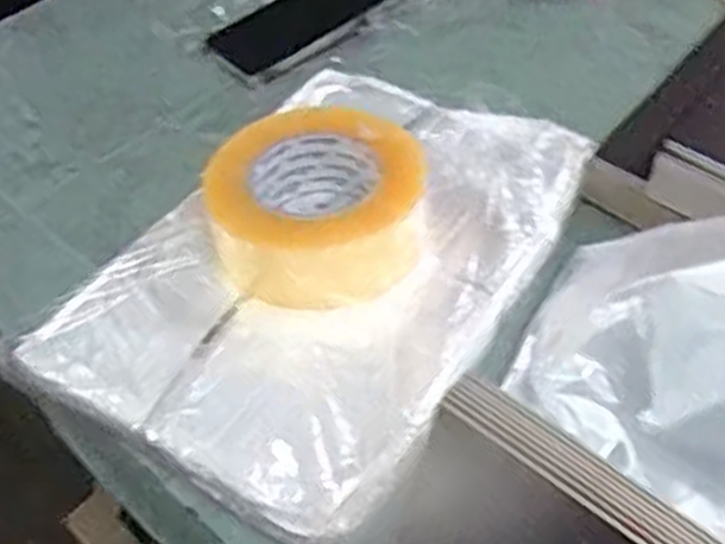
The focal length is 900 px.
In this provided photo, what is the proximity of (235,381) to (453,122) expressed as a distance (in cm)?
25.3

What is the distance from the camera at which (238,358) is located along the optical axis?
51.0cm

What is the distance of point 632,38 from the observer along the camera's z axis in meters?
0.743

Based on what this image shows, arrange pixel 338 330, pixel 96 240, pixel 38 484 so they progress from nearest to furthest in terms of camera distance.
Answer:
1. pixel 338 330
2. pixel 96 240
3. pixel 38 484

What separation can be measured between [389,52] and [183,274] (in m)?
0.285

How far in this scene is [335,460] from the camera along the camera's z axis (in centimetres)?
46.0

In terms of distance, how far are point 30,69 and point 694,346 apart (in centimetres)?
60.1

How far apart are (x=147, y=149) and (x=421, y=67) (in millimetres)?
226

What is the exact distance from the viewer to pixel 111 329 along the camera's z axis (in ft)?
1.743

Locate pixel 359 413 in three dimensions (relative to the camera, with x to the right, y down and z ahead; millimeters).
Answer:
(-1, 74, 479)

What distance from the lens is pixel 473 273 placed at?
0.525 meters

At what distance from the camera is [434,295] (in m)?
0.529

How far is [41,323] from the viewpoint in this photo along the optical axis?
540 millimetres

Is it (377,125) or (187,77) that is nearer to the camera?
(377,125)

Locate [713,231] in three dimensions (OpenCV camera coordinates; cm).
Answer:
(18.3, -2.1, 46.4)

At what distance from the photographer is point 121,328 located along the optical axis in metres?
0.531

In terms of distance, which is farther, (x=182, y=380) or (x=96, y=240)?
(x=96, y=240)

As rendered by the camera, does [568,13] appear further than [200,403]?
Yes

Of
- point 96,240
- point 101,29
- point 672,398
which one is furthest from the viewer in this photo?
point 101,29

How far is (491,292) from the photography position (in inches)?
20.69

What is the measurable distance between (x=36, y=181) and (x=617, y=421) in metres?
0.443

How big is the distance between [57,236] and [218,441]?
24.6 cm

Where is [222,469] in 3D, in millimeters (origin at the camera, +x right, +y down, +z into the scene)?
(-71, 100, 468)
